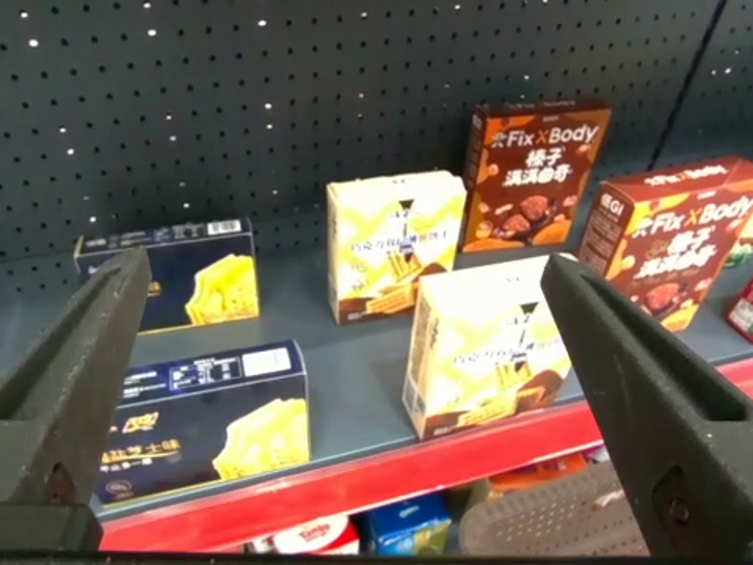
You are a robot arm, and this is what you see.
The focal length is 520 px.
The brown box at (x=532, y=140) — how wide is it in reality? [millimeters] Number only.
148
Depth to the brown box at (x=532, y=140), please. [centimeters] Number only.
55.9
